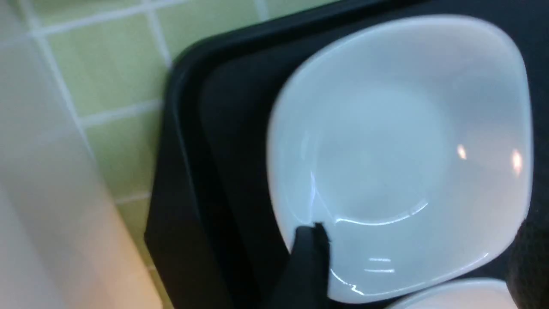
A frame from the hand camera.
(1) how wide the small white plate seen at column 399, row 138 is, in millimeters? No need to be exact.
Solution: Roughly 124 mm
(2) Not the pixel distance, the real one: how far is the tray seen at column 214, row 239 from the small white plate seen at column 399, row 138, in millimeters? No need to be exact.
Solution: Roughly 104 mm
